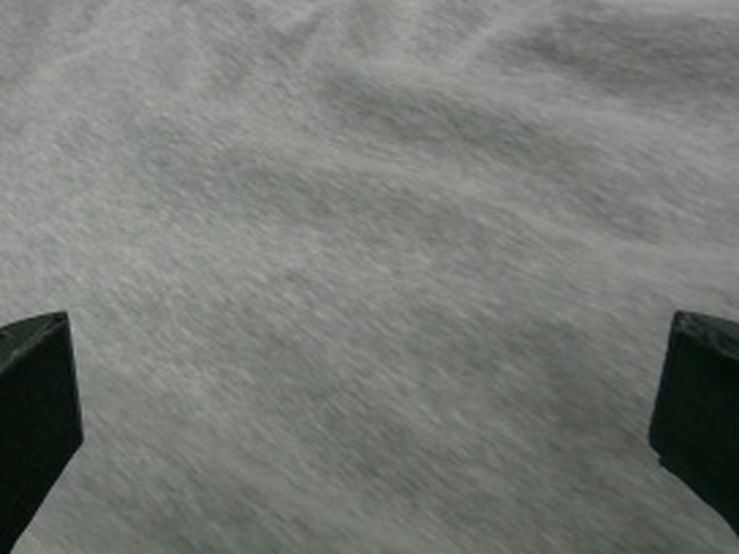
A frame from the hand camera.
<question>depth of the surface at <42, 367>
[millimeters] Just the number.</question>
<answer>76</answer>
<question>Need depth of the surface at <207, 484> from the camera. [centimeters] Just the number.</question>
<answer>13.2</answer>
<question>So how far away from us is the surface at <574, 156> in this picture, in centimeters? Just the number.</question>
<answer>17.9</answer>
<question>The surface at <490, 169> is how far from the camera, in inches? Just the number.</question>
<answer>7.0</answer>
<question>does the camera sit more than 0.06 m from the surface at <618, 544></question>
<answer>Yes</answer>
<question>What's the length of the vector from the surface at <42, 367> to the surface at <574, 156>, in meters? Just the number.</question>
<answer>0.154</answer>
